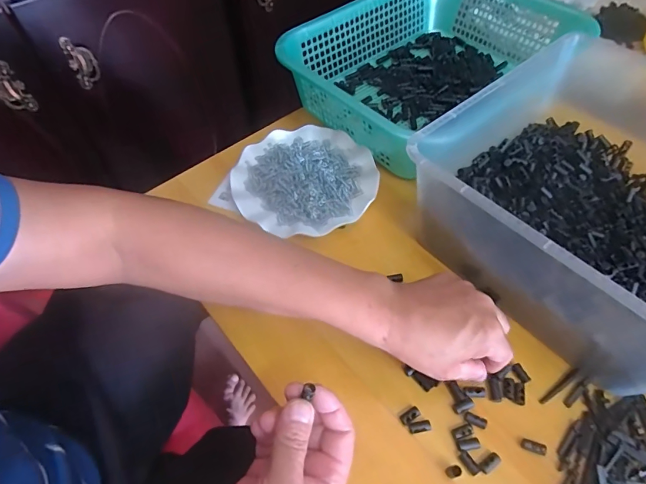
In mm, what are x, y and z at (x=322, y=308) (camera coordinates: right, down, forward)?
(-1, 53, 330)

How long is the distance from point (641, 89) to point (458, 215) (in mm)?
511

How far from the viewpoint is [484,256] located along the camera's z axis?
0.430 meters

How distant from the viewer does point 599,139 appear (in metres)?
0.510

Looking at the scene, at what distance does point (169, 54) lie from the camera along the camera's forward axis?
735mm

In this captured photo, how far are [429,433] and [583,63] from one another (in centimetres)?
67.0

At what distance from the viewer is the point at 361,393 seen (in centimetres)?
38.8

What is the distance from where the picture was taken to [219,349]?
0.844 m

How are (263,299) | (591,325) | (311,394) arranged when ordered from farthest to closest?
(591,325) → (263,299) → (311,394)

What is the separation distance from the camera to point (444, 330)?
1.071 feet

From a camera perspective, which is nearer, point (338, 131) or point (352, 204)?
point (352, 204)

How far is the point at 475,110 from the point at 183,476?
1.677 feet

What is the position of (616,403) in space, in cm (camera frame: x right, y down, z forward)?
(26.1, 14.5, 37.7)

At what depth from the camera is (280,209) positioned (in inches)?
19.78

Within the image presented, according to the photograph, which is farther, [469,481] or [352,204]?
[352,204]

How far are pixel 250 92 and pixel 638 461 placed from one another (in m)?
0.830

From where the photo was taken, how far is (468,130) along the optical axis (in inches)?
18.05

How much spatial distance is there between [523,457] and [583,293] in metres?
0.161

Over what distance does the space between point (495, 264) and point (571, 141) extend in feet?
0.692

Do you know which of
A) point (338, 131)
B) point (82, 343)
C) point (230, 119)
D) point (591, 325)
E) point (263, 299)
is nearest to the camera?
point (263, 299)

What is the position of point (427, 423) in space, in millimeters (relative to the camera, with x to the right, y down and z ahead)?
(92, 161, 369)

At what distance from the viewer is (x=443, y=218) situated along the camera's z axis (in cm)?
43.2
